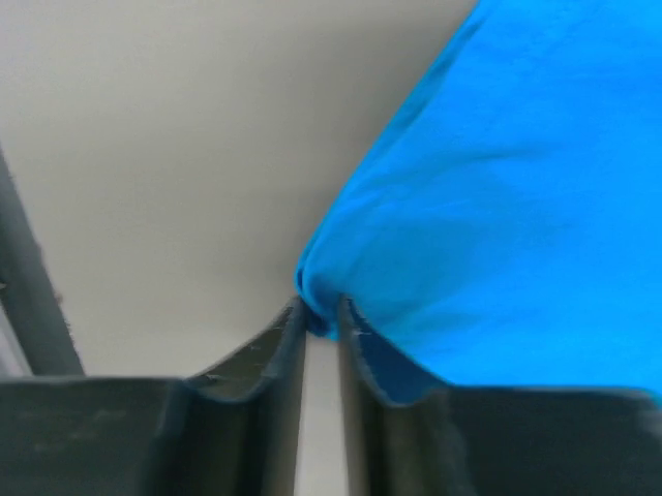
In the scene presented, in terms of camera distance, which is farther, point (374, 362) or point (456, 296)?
point (456, 296)

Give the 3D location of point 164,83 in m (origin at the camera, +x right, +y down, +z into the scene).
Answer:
(-0.049, -0.050, 0.119)

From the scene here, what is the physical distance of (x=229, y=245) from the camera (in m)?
0.14

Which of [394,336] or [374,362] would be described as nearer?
[374,362]

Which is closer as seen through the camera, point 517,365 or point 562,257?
point 562,257

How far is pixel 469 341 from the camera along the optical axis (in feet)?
0.52

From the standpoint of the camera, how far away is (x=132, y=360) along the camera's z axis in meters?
0.17

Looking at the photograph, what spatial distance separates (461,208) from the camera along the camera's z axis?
137 mm

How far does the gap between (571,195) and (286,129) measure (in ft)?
0.32

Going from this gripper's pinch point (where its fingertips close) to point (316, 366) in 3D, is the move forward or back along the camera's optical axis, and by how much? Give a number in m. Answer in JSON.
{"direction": "forward", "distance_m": 0.020}

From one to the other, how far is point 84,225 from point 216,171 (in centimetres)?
5.3

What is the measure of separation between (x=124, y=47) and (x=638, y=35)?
146 millimetres

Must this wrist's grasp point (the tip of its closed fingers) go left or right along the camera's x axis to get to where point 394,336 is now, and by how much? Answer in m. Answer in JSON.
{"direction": "right", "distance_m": 0.029}

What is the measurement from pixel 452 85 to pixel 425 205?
0.04 metres

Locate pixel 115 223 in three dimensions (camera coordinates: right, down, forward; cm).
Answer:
(-7.5, -1.0, 14.0)

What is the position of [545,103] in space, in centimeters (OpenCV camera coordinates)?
(6.5, -4.5, 12.1)

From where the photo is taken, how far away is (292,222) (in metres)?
0.14

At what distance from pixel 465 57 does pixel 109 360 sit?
17.3 centimetres

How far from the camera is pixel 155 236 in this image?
142mm

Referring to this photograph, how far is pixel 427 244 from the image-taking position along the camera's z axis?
0.471 feet

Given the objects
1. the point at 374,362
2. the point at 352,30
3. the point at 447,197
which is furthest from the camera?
the point at 447,197

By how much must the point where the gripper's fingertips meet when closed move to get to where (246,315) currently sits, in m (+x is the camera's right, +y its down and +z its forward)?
(-0.029, 0.005, 0.008)

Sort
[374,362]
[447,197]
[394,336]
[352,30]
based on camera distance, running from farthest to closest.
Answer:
[394,336], [447,197], [352,30], [374,362]

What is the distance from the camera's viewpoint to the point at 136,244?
0.471 ft

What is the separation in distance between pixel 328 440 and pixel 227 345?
0.07m

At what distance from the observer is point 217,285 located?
0.496 ft

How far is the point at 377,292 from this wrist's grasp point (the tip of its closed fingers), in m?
0.02
